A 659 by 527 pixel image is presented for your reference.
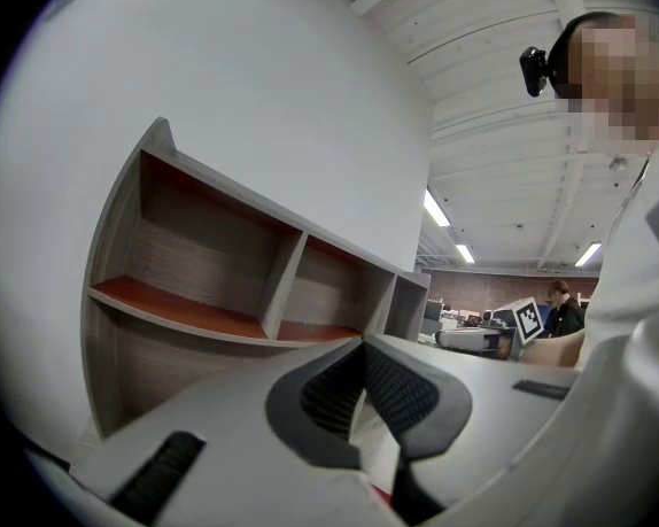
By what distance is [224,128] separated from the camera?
309 millimetres

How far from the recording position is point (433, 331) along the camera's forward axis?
217.4 cm

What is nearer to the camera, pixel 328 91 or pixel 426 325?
pixel 328 91

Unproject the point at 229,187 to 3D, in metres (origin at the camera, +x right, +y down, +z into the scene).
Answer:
(-0.155, -0.112, 0.234)

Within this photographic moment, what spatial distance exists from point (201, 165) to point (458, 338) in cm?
58.3

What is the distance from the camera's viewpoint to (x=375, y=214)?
0.627 m

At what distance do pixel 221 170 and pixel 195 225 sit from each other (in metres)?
0.134

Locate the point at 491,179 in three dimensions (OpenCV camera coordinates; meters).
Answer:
(1.947, -1.007, 1.413)

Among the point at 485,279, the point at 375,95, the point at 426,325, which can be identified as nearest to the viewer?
the point at 375,95

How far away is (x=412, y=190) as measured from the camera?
0.779 metres

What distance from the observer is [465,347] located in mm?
212

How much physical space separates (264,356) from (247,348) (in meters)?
0.052

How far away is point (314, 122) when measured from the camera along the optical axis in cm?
43.9

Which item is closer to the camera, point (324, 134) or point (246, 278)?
point (246, 278)

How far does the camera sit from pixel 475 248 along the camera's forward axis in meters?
3.283

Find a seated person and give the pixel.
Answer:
(566, 304)

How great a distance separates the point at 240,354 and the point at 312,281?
0.845 feet

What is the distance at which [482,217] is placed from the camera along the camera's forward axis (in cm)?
216.2
